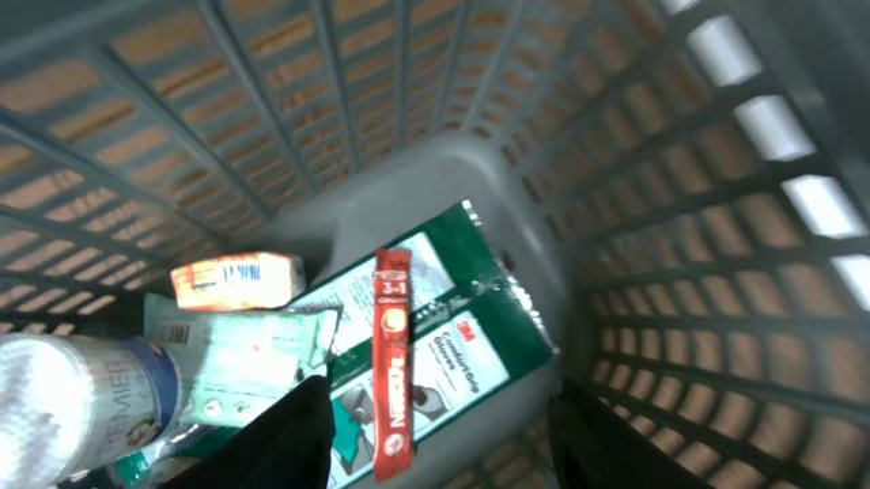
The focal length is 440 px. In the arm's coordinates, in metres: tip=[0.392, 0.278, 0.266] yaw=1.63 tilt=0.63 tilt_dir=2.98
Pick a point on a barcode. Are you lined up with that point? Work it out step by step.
Barcode: pixel (237, 272)
Spot straight below the gripper: (386, 340)
Offset right in the image ≈ -0.096 m
Offset up in the image ≈ 0.044 m
Image right, in the arm's axes = (cos(yaw), sin(yaw)) = (cos(1.63), sin(1.63)) = (-0.059, 0.998)
Image up, in the arm's axes = (-sin(yaw), cos(yaw)) = (-0.998, -0.059)
Move = offset right × image right + offset up × image up = -0.096 × (-0.059, 0.998) + 0.044 × (-0.998, -0.059) = (-0.038, -0.098) m
Target = tip + move = (0.392, 0.278) + (-0.038, -0.098) = (0.354, 0.180) m
Distance to move = √((-0.038)² + (-0.098)²) = 0.105 m
Lined up (within 0.02 m)? 0.105 ≥ 0.02, so no
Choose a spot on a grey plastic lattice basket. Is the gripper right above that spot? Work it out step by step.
Grey plastic lattice basket: pixel (642, 127)
Spot straight below the gripper: (386, 340)
Offset right in the image ≈ 0.120 m
Offset up in the image ≈ 0.113 m
Image right, in the arm's axes = (cos(yaw), sin(yaw)) = (cos(1.63), sin(1.63)) = (-0.059, 0.998)
Image up, in the arm's axes = (-sin(yaw), cos(yaw)) = (-0.998, -0.059)
Move = offset right × image right + offset up × image up = 0.120 × (-0.059, 0.998) + 0.113 × (-0.998, -0.059) = (-0.120, 0.113) m
Target = tip + move = (0.392, 0.278) + (-0.120, 0.113) = (0.272, 0.391) m
Distance to move = √((-0.120)² + 0.113²) = 0.165 m
Lined up (within 0.02 m)? 0.165 ≥ 0.02, so no
